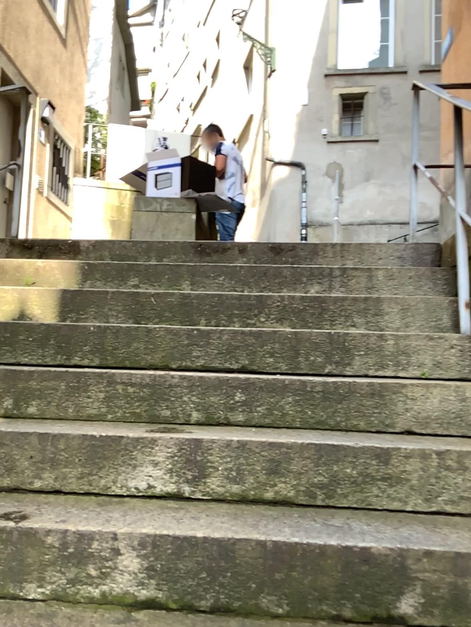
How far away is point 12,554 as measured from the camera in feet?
4.56

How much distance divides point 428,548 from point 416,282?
164 cm

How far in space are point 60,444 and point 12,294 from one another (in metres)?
1.21

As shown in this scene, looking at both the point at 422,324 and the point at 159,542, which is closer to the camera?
the point at 159,542

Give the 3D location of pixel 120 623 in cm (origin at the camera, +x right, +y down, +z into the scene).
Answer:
(-23, 62, 126)

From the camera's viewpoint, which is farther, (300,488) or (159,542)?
(300,488)

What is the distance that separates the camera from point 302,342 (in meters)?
2.38

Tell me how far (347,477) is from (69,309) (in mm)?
1445

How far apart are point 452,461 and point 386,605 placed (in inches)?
18.3

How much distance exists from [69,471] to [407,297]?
1.60m

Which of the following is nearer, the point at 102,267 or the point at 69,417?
the point at 69,417

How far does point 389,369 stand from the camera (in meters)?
2.20

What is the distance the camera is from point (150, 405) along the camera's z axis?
2014 mm

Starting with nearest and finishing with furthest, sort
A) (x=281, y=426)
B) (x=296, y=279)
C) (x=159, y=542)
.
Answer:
(x=159, y=542) → (x=281, y=426) → (x=296, y=279)

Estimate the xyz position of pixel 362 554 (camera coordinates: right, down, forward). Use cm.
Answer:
(27, 51, 132)

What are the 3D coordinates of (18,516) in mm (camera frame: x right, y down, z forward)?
(-502, 469, 1461)

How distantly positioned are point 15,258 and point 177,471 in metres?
1.91

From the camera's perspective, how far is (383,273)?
288cm

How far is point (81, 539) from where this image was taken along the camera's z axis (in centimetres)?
138

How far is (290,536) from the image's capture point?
4.41ft

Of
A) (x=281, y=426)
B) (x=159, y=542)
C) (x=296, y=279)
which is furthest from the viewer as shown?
(x=296, y=279)

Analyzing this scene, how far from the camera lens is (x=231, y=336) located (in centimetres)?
243

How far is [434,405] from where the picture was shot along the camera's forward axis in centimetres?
198
